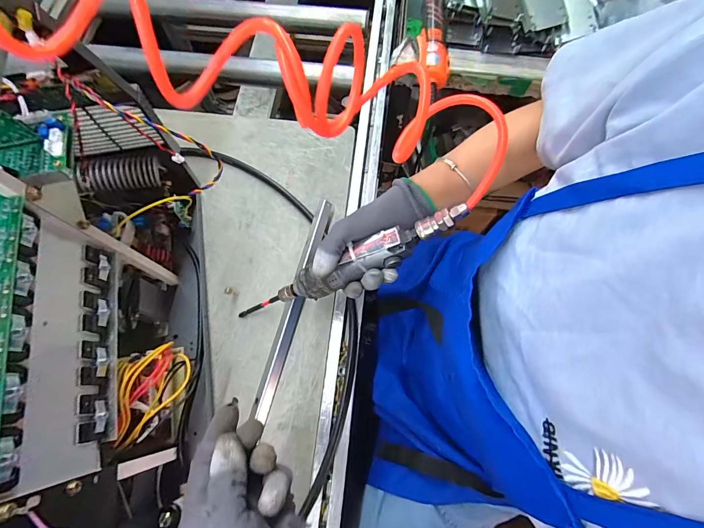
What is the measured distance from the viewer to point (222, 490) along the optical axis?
0.762ft

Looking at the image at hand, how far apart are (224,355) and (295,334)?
0.10 m

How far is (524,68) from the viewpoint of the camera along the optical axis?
23.67 inches

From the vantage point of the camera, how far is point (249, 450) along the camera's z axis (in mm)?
271

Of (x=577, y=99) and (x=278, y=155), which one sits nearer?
(x=577, y=99)

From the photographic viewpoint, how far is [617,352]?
18.5cm

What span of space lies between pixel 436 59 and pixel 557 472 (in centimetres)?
56.2

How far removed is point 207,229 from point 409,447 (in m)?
0.43

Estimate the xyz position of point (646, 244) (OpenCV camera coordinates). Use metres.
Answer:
(0.148, -0.010, 0.176)

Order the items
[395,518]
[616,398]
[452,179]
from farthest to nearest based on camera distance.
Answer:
[395,518]
[452,179]
[616,398]

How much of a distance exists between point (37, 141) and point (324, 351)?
35.9cm

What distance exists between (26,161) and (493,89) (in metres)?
0.66

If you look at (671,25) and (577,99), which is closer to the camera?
(671,25)

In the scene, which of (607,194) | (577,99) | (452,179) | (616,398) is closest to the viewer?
(616,398)

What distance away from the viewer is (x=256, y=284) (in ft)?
1.62

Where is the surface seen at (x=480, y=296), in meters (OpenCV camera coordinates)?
(0.114, 0.029, 0.310)

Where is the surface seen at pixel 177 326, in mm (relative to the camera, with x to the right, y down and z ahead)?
(-235, 84, 474)

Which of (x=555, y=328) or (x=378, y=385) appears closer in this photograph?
(x=555, y=328)

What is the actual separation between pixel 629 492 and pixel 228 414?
0.26 meters

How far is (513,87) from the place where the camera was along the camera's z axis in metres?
0.61

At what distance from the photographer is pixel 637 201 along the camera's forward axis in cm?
18.7

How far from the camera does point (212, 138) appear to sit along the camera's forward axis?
564 millimetres

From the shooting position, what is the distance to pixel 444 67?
548mm
